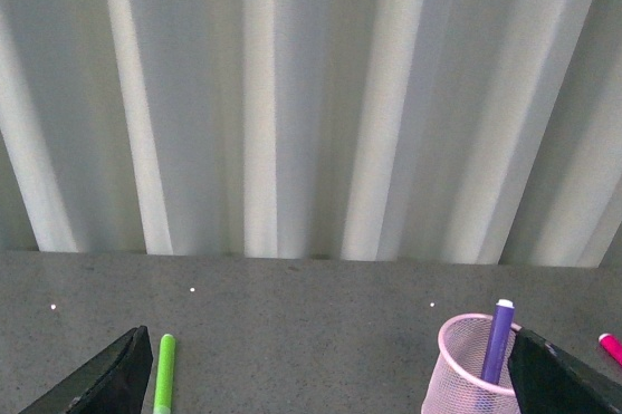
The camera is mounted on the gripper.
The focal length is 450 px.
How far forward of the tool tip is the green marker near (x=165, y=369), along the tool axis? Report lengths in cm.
Roughly 25.1 centimetres

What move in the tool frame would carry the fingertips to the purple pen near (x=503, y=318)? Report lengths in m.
Right by 0.177 metres, then down by 0.169 metres, then forward by 0.222 metres

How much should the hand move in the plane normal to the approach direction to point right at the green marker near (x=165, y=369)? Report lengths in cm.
Left by 12.9 centimetres, then down by 25.6 centimetres

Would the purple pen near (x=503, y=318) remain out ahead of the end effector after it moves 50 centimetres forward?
No

